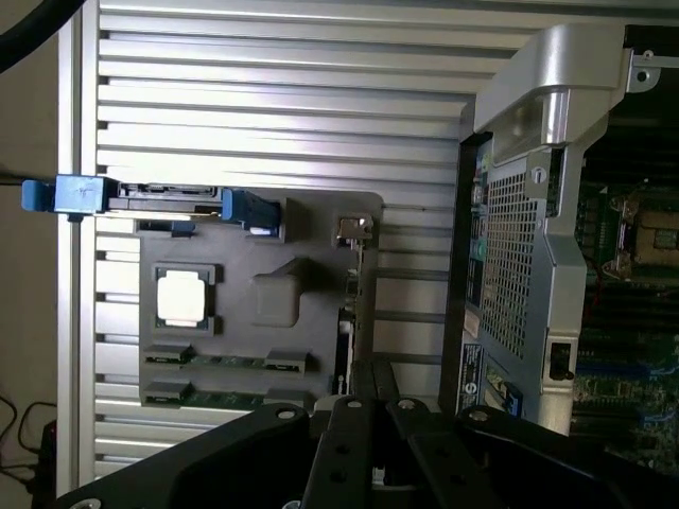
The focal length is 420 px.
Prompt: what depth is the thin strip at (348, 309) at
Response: 31.3 cm

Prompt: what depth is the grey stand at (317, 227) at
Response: 37.6 cm

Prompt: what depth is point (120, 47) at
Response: 37.6 cm

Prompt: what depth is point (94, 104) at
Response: 38.0 cm

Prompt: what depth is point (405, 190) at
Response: 37.8 cm

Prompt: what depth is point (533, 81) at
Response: 21.3 cm

